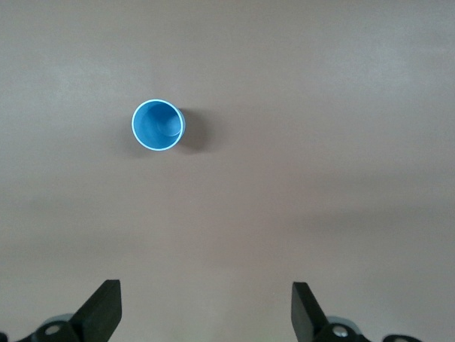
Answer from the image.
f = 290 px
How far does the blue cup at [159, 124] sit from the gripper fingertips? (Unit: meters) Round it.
approximately 0.44 meters
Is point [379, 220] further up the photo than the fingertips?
yes
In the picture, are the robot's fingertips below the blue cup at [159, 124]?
yes
